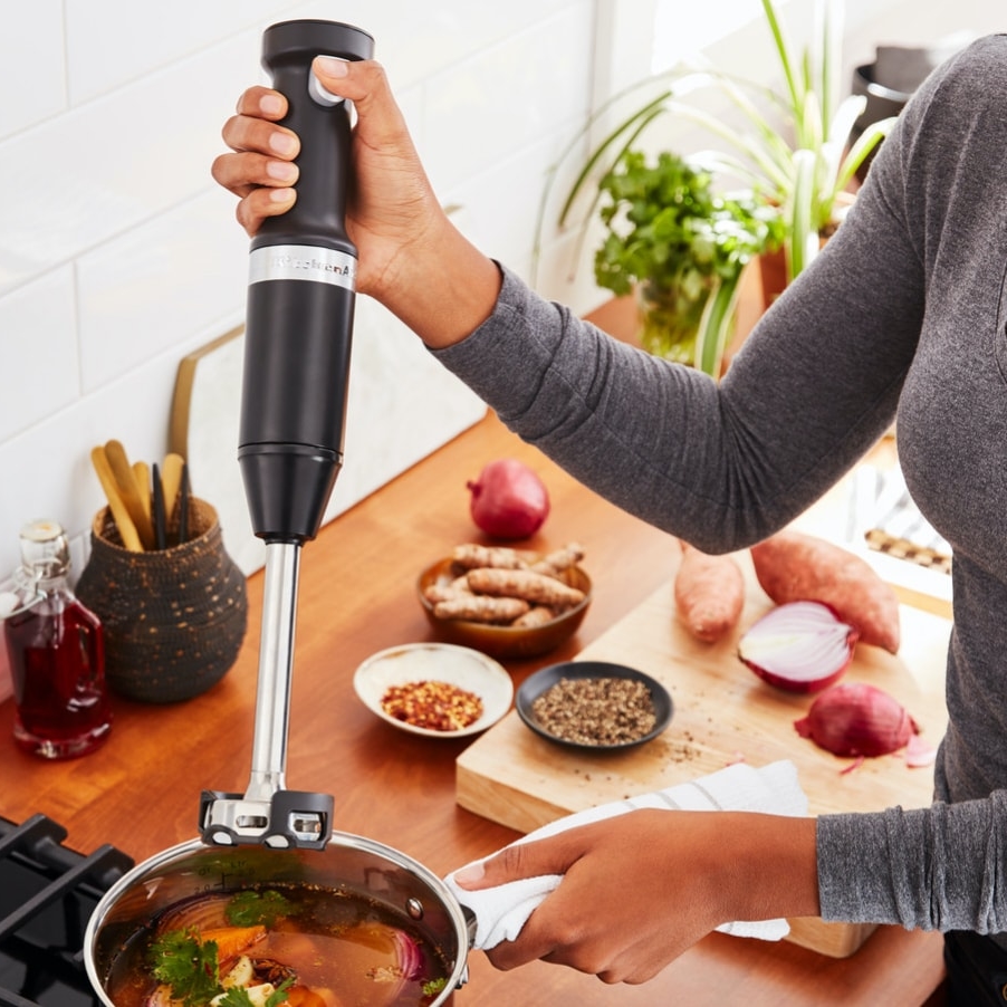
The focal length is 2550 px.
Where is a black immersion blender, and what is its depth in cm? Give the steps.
Pixel: (291, 415)
Endpoints: (265, 844), (318, 20)
Apparent size = √((318 - 265)² + (844 - 20)²) = 826 px
True size ≈ 39.8 cm
Distance from the camera = focal length · true size / apparent size = 2550 · 39.8 / 826 = 122.9 cm
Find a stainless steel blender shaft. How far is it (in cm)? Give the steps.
Pixel: (275, 669)
Endpoints: (266, 799), (283, 543)
Apparent size = √((283 - 266)² + (799 - 543)²) = 257 px
True size ≈ 12.2 cm
Distance from the camera = focal length · true size / apparent size = 2550 · 12.2 / 257 = 121.1 cm
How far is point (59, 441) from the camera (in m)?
1.729
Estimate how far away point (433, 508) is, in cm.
200.8
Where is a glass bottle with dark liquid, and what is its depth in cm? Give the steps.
Pixel: (55, 652)
Endpoints: (36, 521), (68, 757)
Apparent size = √((68 - 36)² + (757 - 521)²) = 238 px
True size ≈ 15.4 cm
Distance from the camera = focal length · true size / apparent size = 2550 · 15.4 / 238 = 165.0 cm
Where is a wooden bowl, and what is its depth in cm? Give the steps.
Pixel: (505, 633)
Endpoints: (425, 615), (578, 624)
Apparent size = √((578 - 425)² + (624 - 615)²) = 153 px
True size ≈ 10.7 cm
Distance from the camera = focal length · true size / apparent size = 2550 · 10.7 / 153 = 178.3 cm
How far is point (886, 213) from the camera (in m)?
1.509
